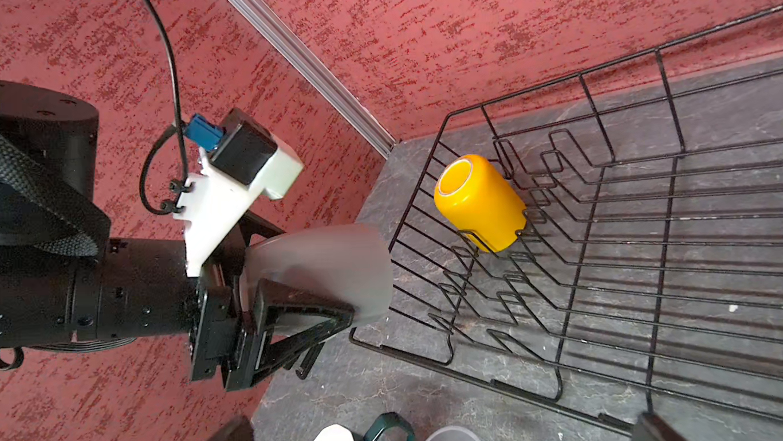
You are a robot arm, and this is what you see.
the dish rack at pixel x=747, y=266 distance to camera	34 cm
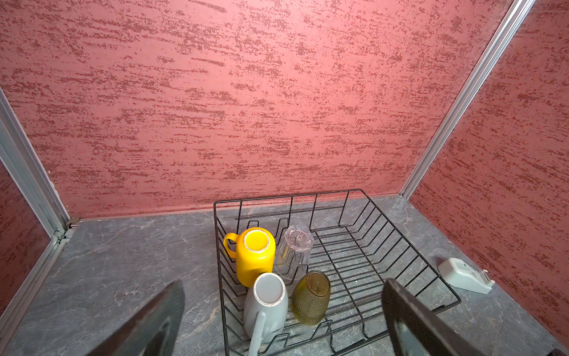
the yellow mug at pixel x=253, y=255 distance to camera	38 cm
